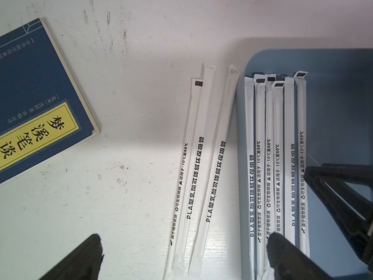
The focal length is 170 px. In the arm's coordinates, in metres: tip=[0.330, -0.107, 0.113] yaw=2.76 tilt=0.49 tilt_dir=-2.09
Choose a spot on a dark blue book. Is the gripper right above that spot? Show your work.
Dark blue book: pixel (17, 103)
Where the gripper would land: (183, 194)
Error right in the image ≈ -0.174 m
Error up in the image ≈ 0.096 m
Image right, in the arm's axes = (cos(yaw), sin(yaw)) = (cos(2.76), sin(2.76)) = (-0.928, 0.372)
Image up, in the arm's axes = (-sin(yaw), cos(yaw)) = (-0.372, -0.928)
Move = error right × image right + error up × image up = -0.174 × (-0.928, 0.372) + 0.096 × (-0.372, -0.928) = (0.126, -0.154) m
New position = tip + move = (0.330, -0.107) + (0.126, -0.154) = (0.456, -0.261) m
Length of the move = √(0.126² + (-0.154)²) = 0.199 m
Lined up (within 0.02 m)? 0.199 ≥ 0.02, so no
